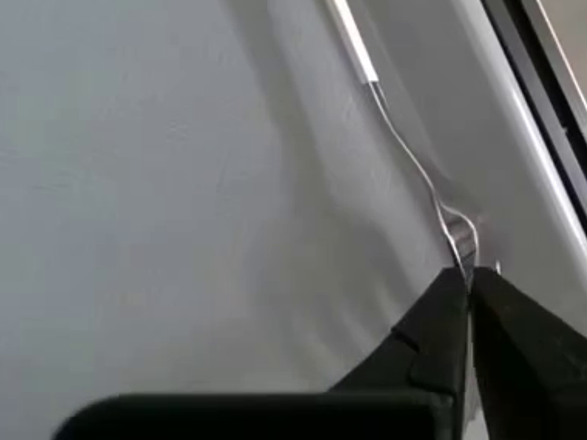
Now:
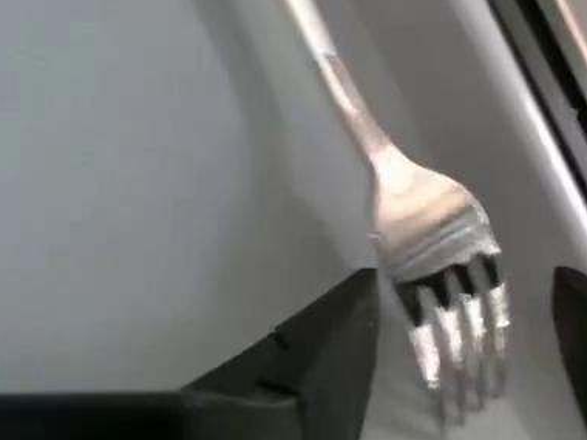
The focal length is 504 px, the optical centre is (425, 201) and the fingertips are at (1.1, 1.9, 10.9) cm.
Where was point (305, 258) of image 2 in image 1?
[346, 262]
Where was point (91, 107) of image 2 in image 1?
[156, 122]
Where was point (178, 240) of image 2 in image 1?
[233, 243]
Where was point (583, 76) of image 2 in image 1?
[572, 98]
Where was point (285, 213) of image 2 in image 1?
[327, 221]
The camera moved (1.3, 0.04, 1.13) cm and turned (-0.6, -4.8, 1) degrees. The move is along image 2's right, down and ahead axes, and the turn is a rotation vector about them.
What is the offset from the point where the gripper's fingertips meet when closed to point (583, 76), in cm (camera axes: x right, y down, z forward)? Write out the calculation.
In image 1: (572, 98)
Lens distortion: small
Corrected for the turn = (572, 98) rotated by (0.6, 4.8, -1) degrees = (618, 86)
Disparity in x = 618 - 583 = 35 px
Pixels from centre = 618 - 425 = 193 px
Depth = (focal length * move right - pixels from centre * move ahead) / disparity = (504 * 1.3 - 193 * 1.13) / 35 = (655.2 - 218.09) / 35 = 437.11 / 35 = 12.5 cm
Right of the camera = (x - centre x) * depth / focal length = (583 - 425) * 12.5 / 504 = 3.9 cm
Down from the camera = (y - centre y) * depth / focal length = (76 - 201) * 12.5 / 504 = -3.1 cm
From the fingertips = (right, down, depth) - fingertips = (3.9, -3.1, 12.5) - (1.1, 1.9, 10.9) = (2.8, -5.0, 1.6) cm
Between the fingers? no
